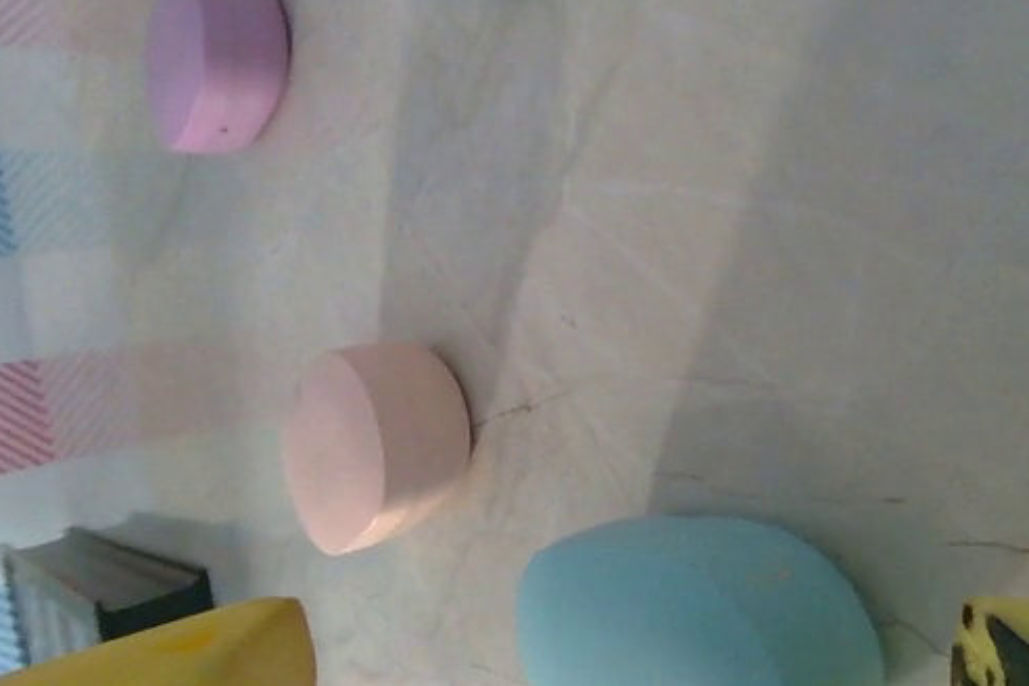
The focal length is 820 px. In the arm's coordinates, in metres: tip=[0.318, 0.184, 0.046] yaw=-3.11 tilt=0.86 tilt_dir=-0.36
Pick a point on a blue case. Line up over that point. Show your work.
Blue case: pixel (704, 664)
Where the gripper would land: (718, 597)
Offset right in the picture: about 0.001 m
Offset up in the picture: about -0.007 m
Picture right, in the arm's axes = (cos(yaw), sin(yaw)) = (cos(-3.11), sin(-3.11)) = (-1.000, -0.032)
Picture up, in the arm's axes = (-sin(yaw), cos(yaw)) = (0.032, -1.000)
Move = offset right * picture right + offset up * picture up = 0.001 * (-1.000, -0.032) + (-0.007) * (0.032, -1.000) = (-0.001, 0.007) m
Target = tip + move = (0.318, 0.184) + (-0.001, 0.007) = (0.317, 0.191) m
Distance to move = sqrt((-0.001)^2 + 0.007^2) = 0.007 m
Already lined up (within 0.02 m)? 0.007 < 0.02, so yes
